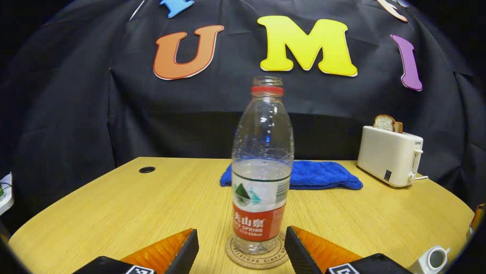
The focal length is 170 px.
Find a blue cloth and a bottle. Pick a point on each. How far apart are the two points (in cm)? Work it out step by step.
Blue cloth: pixel (324, 175), depth: about 36.1 cm
Bottle: pixel (262, 141), depth: about 13.1 cm
Gap across the image: about 18.0 cm
Depth gap = 36.1 - 13.1 = 23.0 cm
Total distance = sqrt(gap across the image^2 + depth gap^2) = sqrt(18.0^2 + 23.0^2) = 29.2 cm
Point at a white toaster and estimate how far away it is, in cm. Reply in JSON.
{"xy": [389, 154], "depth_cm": 30.9}
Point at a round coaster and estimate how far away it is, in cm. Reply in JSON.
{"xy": [267, 260], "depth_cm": 15.9}
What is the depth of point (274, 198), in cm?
14.2
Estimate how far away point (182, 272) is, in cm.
8.8
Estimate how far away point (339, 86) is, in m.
0.42
